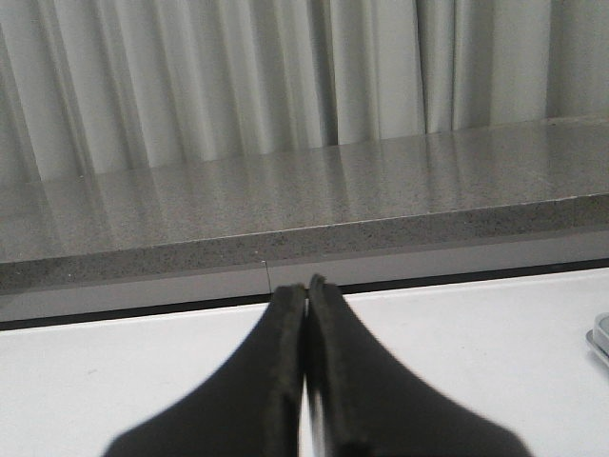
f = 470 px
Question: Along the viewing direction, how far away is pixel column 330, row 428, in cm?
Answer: around 6.9 centimeters

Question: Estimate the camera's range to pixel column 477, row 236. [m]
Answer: around 0.571 meters

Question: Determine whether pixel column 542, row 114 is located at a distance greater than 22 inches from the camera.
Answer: yes

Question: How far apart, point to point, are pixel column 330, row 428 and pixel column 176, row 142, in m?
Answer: around 1.195 meters

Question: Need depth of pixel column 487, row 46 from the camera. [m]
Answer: around 1.130 meters

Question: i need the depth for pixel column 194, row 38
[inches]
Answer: around 42.8 inches

